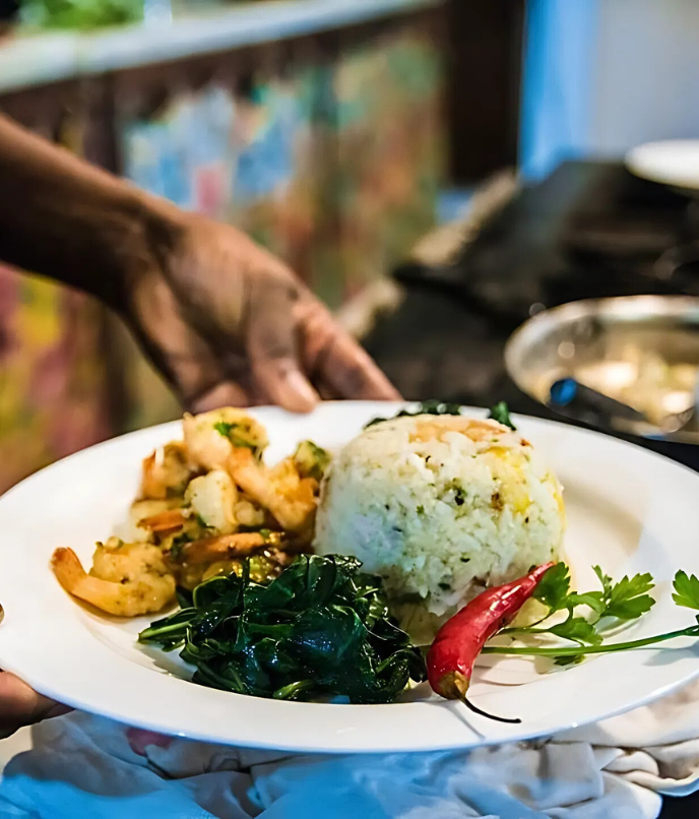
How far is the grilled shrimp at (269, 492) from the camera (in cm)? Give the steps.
Edges: (233, 449), (312, 524)
True size ≈ 3.9 cm
Size in the image = sqrt((312 - 233)^2 + (524 - 449)^2) = 109 px
Focal length ≈ 1640 px
Depth = focal length * true size / size in the image = 1640 * 3.9 / 109 = 58.7 cm
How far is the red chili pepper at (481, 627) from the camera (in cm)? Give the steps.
Edges: (541, 564), (508, 723)
True size ≈ 5.0 cm
Size in the image = sqrt((541 - 508)^2 + (723 - 564)^2) = 162 px
Depth = focal length * true size / size in the image = 1640 * 5.0 / 162 = 50.6 cm
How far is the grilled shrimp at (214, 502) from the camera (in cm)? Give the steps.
Edges: (221, 470), (221, 534)
True size ≈ 2.2 cm
Size in the image = 534 - 470 = 64 px
Depth = focal length * true size / size in the image = 1640 * 2.2 / 64 = 56.4 cm
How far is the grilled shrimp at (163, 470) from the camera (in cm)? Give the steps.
Edges: (167, 443), (166, 497)
True size ≈ 2.0 cm
Size in the image = sqrt((167 - 166)^2 + (497 - 443)^2) = 54 px
Depth = focal length * true size / size in the image = 1640 * 2.0 / 54 = 60.7 cm
